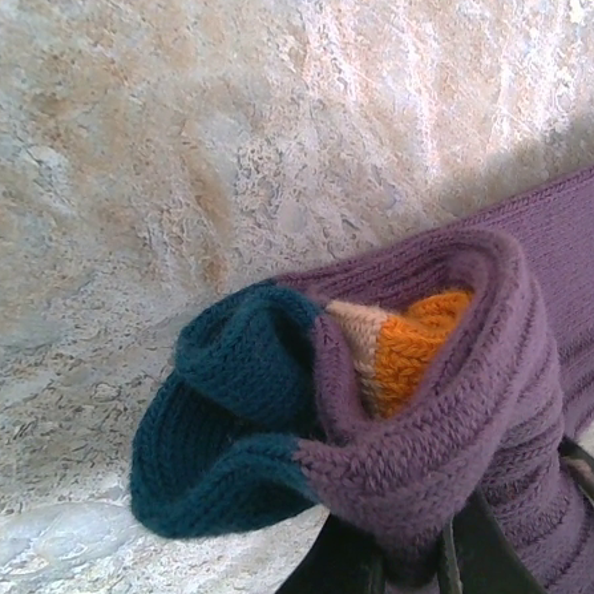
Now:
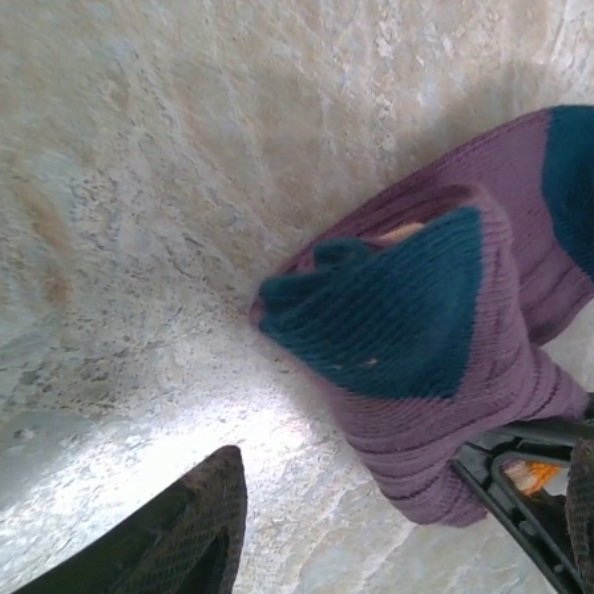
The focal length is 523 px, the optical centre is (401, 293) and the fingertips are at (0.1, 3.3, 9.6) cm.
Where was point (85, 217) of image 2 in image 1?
[247, 191]
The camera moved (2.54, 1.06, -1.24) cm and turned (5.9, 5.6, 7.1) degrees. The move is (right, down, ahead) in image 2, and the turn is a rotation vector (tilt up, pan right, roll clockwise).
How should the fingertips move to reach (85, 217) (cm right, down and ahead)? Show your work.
Match in image 1: (247, 191)
Lens distortion: small
With the camera's turn undone = (247, 191) rotated by (-5.9, -5.6, -7.1) degrees = (184, 267)
Parallax in x = 184 - 85 = 99 px
Pixels from centre = 184 - 401 = -217 px
Depth = (focal length * move right - pixels from centre * move ahead) / parallax = (523 * 2.54 - (-217) * (-1.24)) / 99 = (1328.42 - 269.08) / 99 = 1059.34 / 99 = 10.7 cm
Right of the camera = (x - centre x) * depth / focal length = (85 - 401) * 10.7 / 523 = -6.5 cm
Down from the camera = (y - centre y) * depth / focal length = (217 - 293) * 10.7 / 523 = -1.6 cm
From the fingertips = (right, down, depth) - fingertips = (-6.5, -1.6, 10.7) - (0.1, 3.3, 9.6) = (-6.6, -4.9, 1.1) cm
Would closing now pinch that exact spot? no
